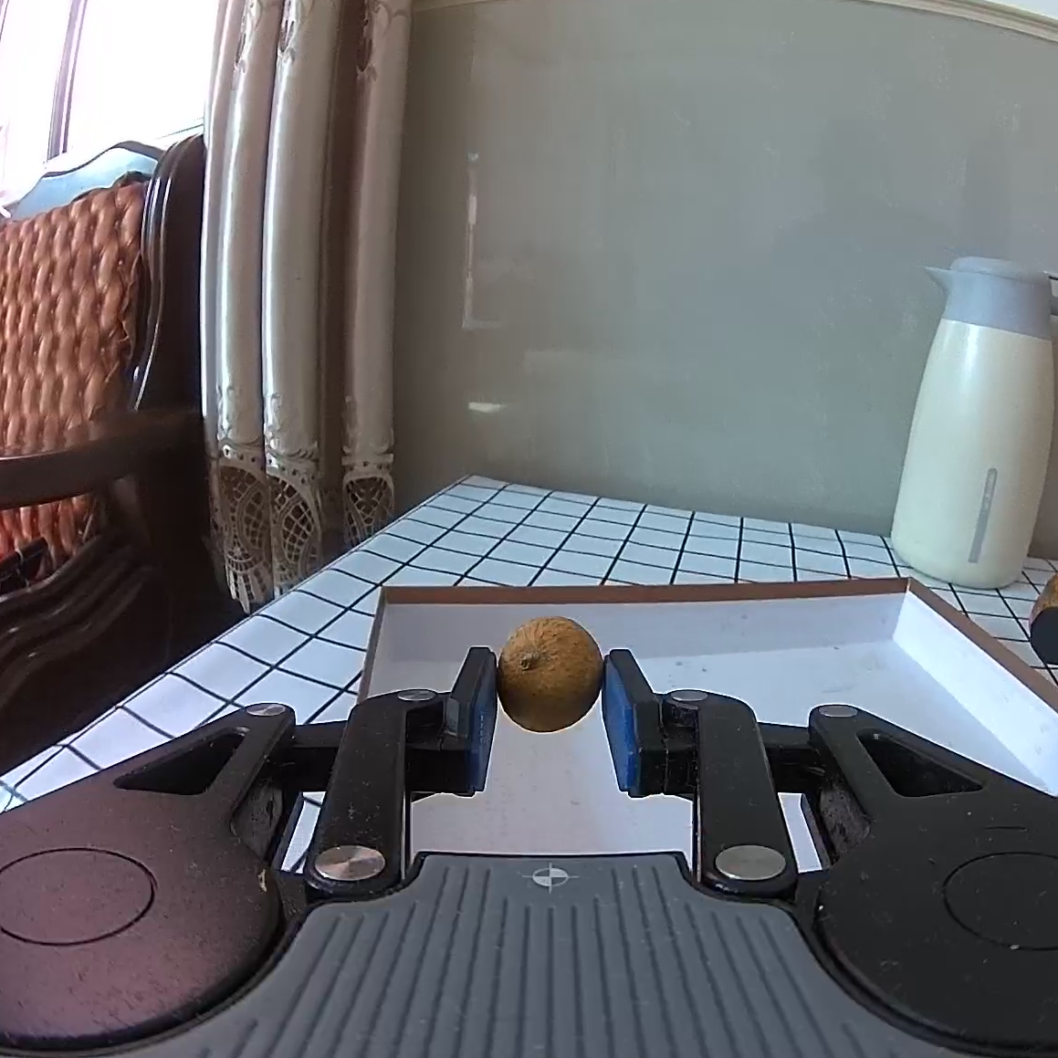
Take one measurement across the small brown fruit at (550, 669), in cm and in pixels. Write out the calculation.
True span ≈ 2.4 cm
Opposite edges: (550, 617), (550, 731)
Span in pixels = 731 − 617 = 114 px
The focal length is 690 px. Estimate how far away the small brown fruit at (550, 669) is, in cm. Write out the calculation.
Depth = focal length × true span ÷ span in pixels = 690 × 2.4 ÷ 114 = 14.5 cm
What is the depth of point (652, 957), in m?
0.05
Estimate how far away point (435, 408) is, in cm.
75.2
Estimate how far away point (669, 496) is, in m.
0.70
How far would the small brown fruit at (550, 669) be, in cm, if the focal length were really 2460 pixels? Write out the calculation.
Depth = focal length × true span ÷ span in pixels = 2460 × 2.4 ÷ 114 = 51.8 cm
